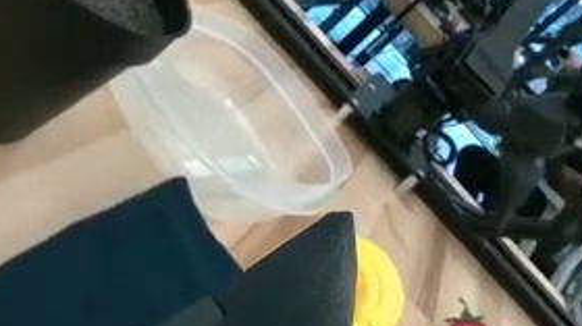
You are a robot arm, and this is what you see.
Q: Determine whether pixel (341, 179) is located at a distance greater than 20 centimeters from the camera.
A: yes
